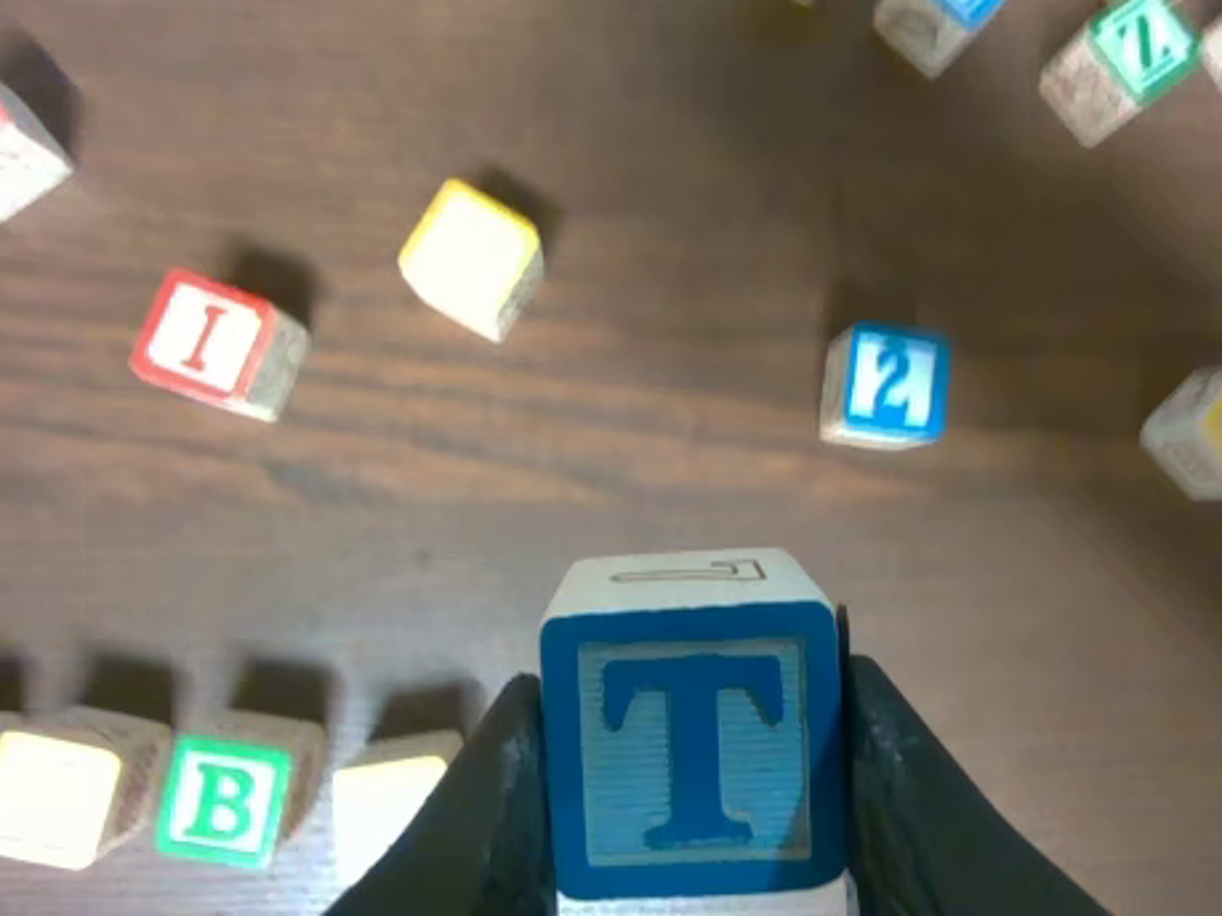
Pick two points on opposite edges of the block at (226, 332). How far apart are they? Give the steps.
Real size ≈ 3.2 cm
Opposite edges: (200, 400), (243, 291)
Size in pixels = √((243 − 200)² + (400 − 291)²) = 117 px
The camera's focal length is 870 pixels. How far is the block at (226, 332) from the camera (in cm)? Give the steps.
Distance = focal length × real size / size in pixels = 870 × 3.2 / 117 = 23.8 cm
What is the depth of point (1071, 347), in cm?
28.9
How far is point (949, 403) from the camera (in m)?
0.283
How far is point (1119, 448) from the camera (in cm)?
28.7
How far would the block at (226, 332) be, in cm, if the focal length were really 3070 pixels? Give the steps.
Distance = focal length × real size / size in pixels = 3070 × 3.2 / 117 = 84.0 cm
